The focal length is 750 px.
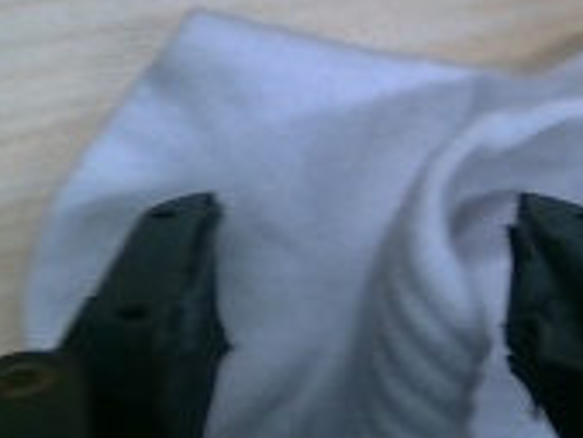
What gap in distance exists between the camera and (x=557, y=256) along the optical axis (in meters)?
0.086

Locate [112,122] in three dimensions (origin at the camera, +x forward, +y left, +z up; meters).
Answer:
(0.111, 0.026, 0.014)

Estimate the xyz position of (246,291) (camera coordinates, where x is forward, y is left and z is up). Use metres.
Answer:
(0.101, 0.006, -0.010)

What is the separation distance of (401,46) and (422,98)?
28 mm

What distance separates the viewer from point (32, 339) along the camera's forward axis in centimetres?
10.9

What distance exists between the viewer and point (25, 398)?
0.065 metres

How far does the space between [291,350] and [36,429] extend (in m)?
0.044

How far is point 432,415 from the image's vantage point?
86mm

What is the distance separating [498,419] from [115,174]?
61 millimetres

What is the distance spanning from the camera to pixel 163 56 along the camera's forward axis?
99 millimetres

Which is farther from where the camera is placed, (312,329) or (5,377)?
(312,329)

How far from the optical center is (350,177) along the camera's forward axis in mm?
102

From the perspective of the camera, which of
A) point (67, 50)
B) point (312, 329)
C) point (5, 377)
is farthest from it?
point (67, 50)

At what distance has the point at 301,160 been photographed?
101 millimetres

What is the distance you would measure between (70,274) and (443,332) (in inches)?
2.06

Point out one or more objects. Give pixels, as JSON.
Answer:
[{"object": "white sock", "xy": [401, 187]}]

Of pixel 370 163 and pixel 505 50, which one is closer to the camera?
pixel 370 163

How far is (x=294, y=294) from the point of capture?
10.1cm
